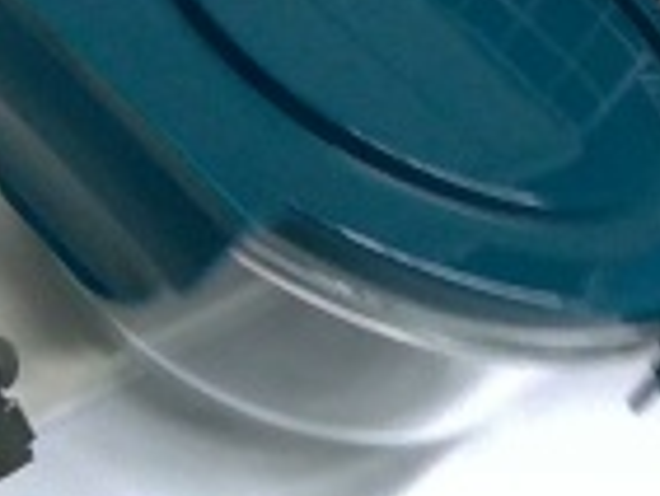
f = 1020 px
what is distance between the teal lid at (381,21) and point (521,432)
In cm, please. 11.0 centimetres.
From the camera, how far is point (521,432) in cm? 24.4 centimetres.
The teal lid at (381,21) is how far from the camera in cm? 18.6 centimetres.
For point (507,16) and point (554,170), whose distance to the camera is larger? Point (507,16).
Do you think point (564,456) or point (81,423) is closer to the camera? Point (81,423).
Between point (128,95) and point (535,152), which is nearer the lens? Point (128,95).
how far apart point (507,16) and point (128,95)
In cm, please. 9.4 centimetres.
